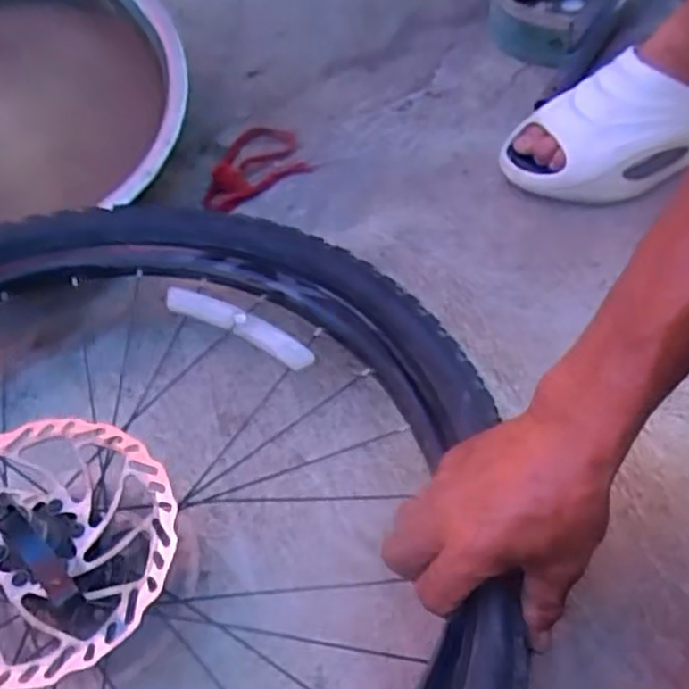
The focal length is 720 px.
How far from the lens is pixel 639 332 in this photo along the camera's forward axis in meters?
0.34

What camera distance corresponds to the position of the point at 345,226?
0.71 metres

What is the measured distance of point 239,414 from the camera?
603 mm

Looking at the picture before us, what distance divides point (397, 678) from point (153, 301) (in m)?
0.39

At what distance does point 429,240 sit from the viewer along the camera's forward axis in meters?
0.69

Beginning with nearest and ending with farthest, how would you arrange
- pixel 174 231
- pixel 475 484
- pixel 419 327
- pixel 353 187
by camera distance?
pixel 475 484, pixel 419 327, pixel 174 231, pixel 353 187

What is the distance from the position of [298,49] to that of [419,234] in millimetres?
333

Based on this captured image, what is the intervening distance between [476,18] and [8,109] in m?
0.55

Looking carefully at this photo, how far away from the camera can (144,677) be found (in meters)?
0.50

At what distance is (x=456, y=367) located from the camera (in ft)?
1.62

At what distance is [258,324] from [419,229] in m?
0.23

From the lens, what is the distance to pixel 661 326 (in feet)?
1.09

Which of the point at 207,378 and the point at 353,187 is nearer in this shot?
the point at 207,378

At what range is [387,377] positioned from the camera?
0.52 meters

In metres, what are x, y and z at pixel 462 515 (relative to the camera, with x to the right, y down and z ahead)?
(0.063, 0.090, 0.376)

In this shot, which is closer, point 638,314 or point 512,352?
point 638,314

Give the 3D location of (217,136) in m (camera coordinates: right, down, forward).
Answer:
(-0.141, -0.231, 0.805)

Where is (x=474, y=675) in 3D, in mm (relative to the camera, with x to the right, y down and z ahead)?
(68, 173, 369)

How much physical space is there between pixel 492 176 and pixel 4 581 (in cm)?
56.3

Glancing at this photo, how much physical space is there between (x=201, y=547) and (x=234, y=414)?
11.4 cm

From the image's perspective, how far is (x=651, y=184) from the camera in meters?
0.69

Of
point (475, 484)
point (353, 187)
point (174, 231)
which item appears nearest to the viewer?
point (475, 484)

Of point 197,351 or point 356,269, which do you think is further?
point 197,351
